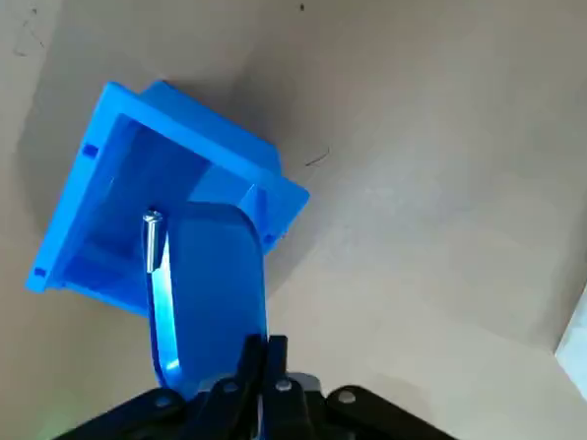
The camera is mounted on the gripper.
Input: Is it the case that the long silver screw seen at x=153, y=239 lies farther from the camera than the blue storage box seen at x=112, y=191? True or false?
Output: false
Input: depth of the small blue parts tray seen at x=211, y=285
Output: approx. 15.4 cm
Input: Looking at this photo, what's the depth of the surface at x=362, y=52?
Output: approx. 24.1 cm
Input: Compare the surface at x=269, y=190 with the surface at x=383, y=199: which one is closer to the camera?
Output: the surface at x=269, y=190
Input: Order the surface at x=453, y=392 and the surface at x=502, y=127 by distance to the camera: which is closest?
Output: the surface at x=502, y=127
